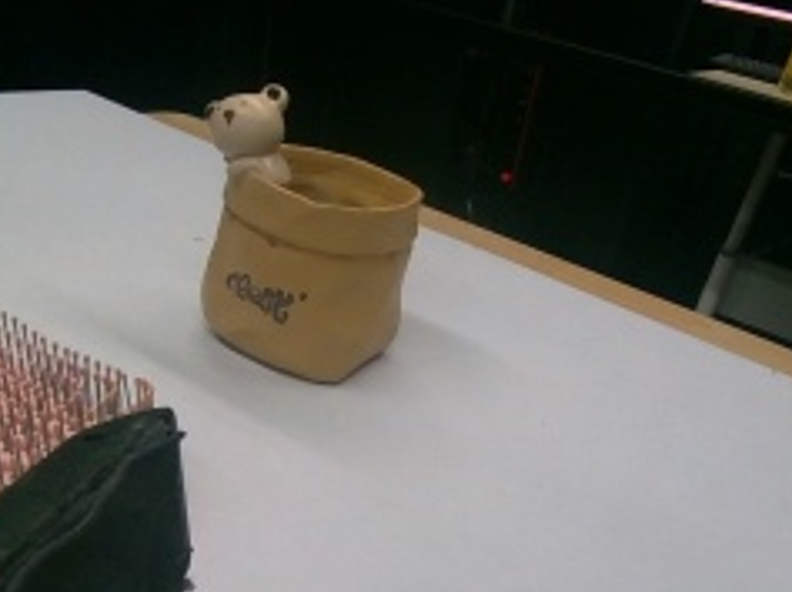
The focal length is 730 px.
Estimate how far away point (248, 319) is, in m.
0.294
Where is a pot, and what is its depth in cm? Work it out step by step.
Pixel: (305, 269)
Opposite edges: (217, 230), (411, 238)
Size in pixels = √((411 - 217)² + (238 - 230)²) = 194 px
Physical size ≈ 7.7 cm
Depth = focal length × physical size / size in pixels = 730 × 7.7 / 194 = 29.0 cm
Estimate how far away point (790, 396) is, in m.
0.386
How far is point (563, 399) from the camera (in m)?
0.333
